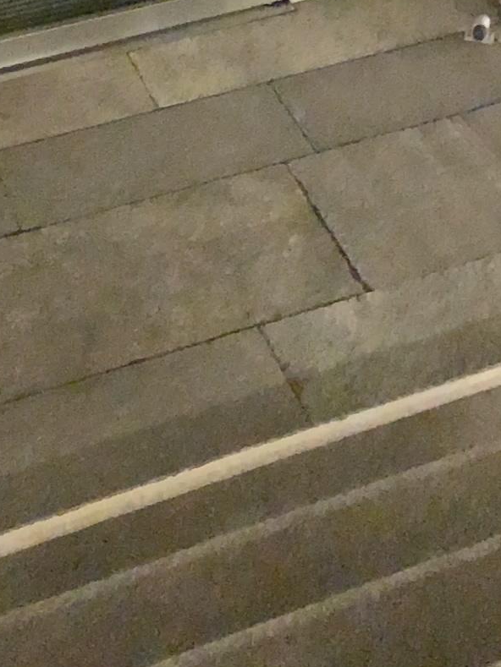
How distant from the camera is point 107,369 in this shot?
3.38 metres

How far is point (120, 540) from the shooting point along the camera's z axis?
2822 millimetres

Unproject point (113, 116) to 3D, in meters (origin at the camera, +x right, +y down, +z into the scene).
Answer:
(-0.41, -0.65, 4.01)

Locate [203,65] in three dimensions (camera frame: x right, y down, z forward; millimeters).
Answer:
(-150, -845, 4183)

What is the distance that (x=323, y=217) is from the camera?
3.72 m

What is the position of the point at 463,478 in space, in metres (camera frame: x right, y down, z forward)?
(0.43, 0.29, 2.80)

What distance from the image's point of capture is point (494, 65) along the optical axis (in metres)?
4.19

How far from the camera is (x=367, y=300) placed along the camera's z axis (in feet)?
11.5

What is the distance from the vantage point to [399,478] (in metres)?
2.86

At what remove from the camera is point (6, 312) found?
350 centimetres

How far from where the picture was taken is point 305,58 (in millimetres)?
4209

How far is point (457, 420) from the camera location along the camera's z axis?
3064 mm
